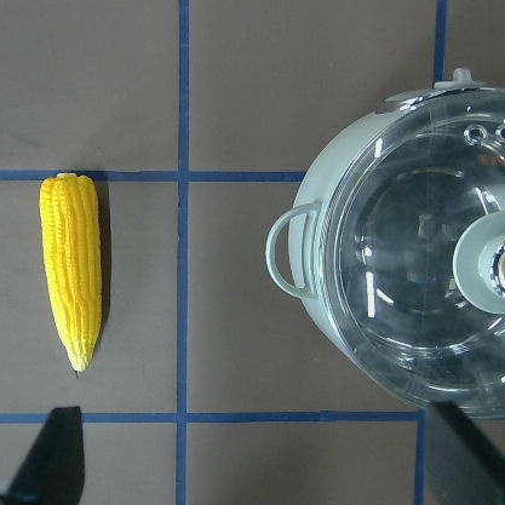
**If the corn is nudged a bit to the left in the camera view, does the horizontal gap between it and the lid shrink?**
no

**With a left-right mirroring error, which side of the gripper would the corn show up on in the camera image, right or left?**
right

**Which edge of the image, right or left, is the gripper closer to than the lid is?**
left

